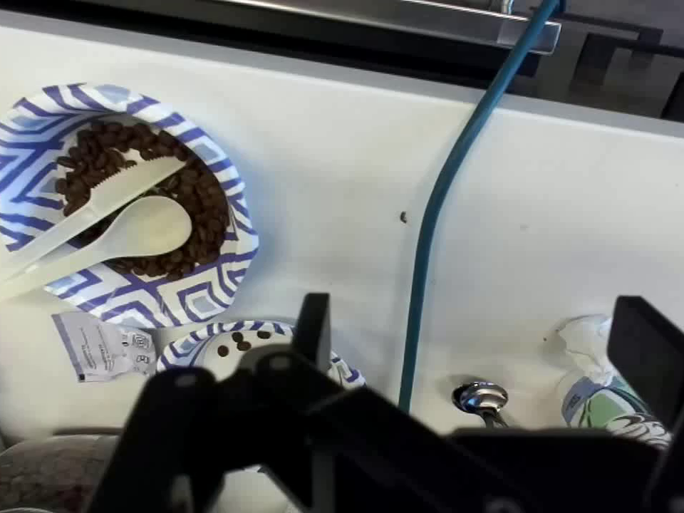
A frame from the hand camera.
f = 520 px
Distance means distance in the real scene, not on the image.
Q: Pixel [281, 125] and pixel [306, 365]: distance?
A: 21.3cm
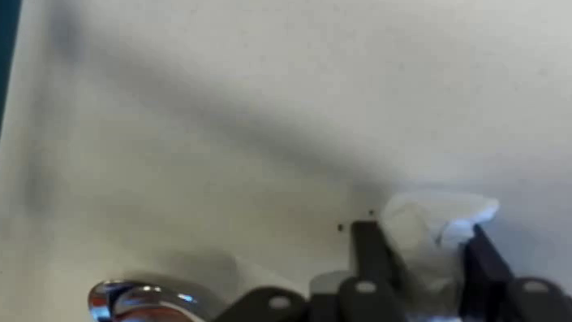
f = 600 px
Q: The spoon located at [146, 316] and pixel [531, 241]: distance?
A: 12.0cm
